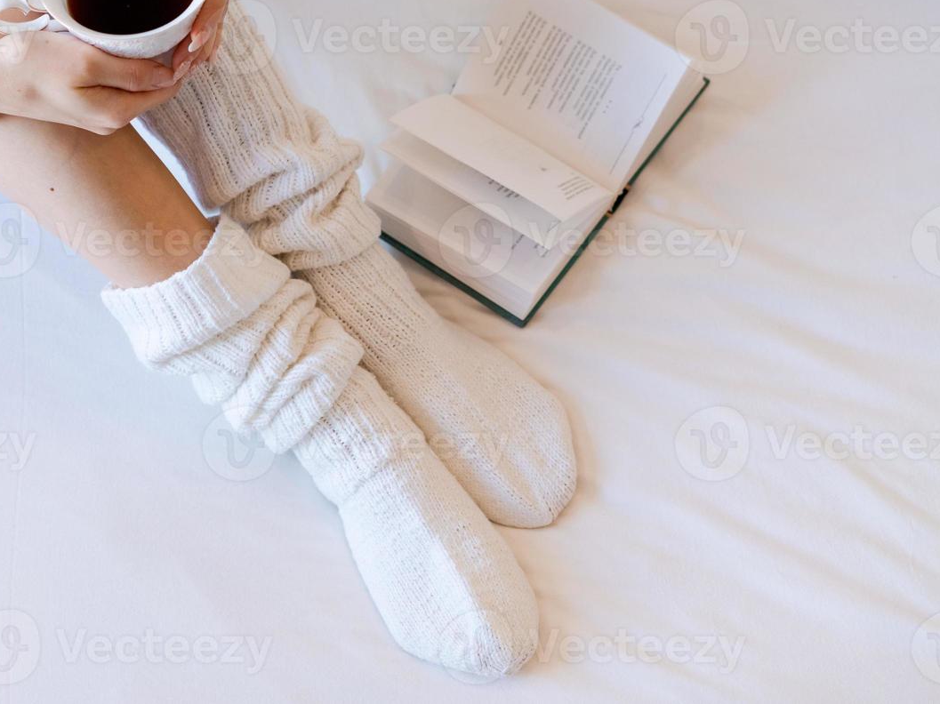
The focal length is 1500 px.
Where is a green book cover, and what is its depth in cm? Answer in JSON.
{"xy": [575, 253], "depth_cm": 105.4}
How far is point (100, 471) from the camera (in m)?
0.975
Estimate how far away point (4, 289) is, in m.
1.038
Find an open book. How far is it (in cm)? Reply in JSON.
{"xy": [531, 145], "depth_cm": 107.3}
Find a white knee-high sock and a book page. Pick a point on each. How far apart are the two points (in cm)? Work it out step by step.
White knee-high sock: pixel (365, 278), depth ≈ 99.0 cm
Book page: pixel (572, 78), depth ≈ 107.1 cm
Offset in the image plane ≈ 20.8 cm
Depth offset = 107.1 − 99.0 = 8.1 cm
Distance = √(offset in the image plane² + depth offset²) = √(20.8² + 8.1²) = 22.3 cm
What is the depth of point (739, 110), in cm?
110.4
